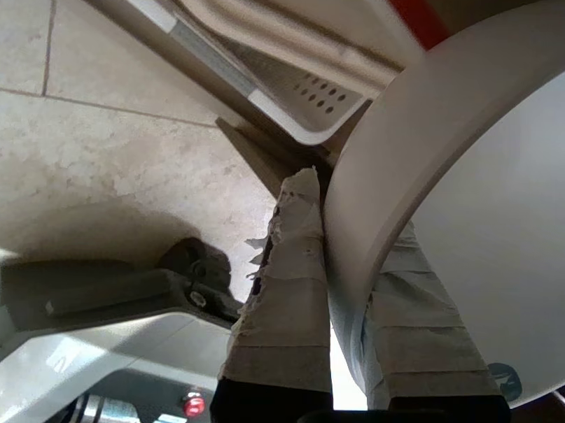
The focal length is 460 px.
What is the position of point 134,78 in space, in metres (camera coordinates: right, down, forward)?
(-0.186, -0.167, 0.575)

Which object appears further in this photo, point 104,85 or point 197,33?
point 104,85

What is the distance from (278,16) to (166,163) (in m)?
0.47

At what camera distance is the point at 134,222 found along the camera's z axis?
0.68 m

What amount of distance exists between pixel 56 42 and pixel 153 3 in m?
0.29

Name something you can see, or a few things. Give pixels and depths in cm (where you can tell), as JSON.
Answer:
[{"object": "perforated basket", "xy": [311, 103], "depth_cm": 43.7}, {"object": "dish", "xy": [563, 187]}]

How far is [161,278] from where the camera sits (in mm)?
516

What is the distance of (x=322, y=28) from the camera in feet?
0.76

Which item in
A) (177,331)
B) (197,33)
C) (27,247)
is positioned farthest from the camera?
(27,247)

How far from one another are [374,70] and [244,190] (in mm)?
499

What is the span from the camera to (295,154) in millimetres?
539

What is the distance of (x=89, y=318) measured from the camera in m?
0.47

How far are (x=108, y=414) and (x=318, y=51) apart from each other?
1.813 feet

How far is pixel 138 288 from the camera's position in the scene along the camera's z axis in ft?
1.64

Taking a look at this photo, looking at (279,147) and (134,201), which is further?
(134,201)

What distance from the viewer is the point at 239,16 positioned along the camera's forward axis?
0.22 metres

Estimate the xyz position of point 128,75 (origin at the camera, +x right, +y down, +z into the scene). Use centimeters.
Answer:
(-19.2, -16.9, 57.1)

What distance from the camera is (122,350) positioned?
0.48 m
